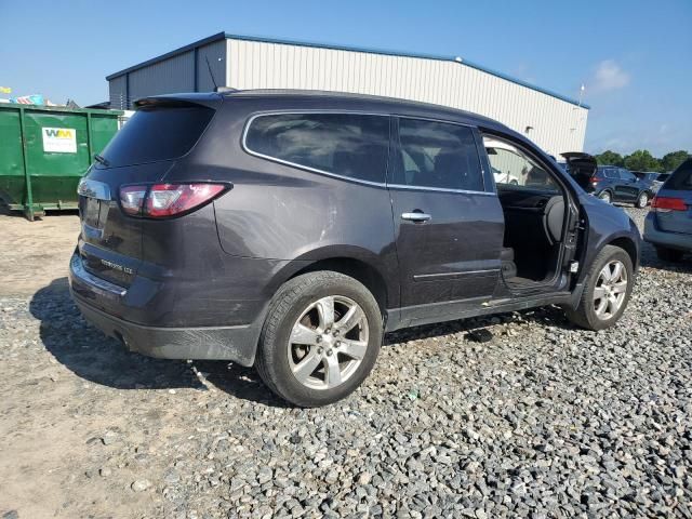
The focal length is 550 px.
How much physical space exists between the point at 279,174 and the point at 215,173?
0.35 meters

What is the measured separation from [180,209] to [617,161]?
7135cm

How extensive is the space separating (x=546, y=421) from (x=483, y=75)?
24.9 metres

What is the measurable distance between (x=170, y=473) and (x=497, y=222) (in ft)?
8.76

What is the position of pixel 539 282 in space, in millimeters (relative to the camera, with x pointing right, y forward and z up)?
(1613, 4598, -194)

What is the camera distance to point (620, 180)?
20.9 meters

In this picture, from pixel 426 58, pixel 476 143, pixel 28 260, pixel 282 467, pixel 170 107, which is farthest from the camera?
pixel 426 58

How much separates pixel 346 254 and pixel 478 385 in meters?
1.39

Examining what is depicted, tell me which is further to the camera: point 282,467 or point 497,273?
point 497,273

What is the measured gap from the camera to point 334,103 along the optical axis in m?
3.36

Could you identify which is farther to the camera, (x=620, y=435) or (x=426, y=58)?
(x=426, y=58)

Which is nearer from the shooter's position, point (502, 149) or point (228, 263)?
point (228, 263)

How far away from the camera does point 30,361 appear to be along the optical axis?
3826mm

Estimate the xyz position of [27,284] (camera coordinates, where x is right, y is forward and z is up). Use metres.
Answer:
(-3.38, 5.83, -0.27)

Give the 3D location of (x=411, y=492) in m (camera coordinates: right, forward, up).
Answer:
(0.31, 2.57, -1.09)

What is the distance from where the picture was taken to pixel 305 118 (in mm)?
3199

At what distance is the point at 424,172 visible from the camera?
12.0ft

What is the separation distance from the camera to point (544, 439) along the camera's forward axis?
309 centimetres

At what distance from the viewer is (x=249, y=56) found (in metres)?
19.5

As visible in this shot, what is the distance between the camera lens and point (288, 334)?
3.06 meters

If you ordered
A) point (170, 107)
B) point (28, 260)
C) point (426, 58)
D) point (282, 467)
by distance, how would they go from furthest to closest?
1. point (426, 58)
2. point (28, 260)
3. point (170, 107)
4. point (282, 467)

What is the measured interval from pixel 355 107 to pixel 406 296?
1.24m

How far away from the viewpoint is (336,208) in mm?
3139
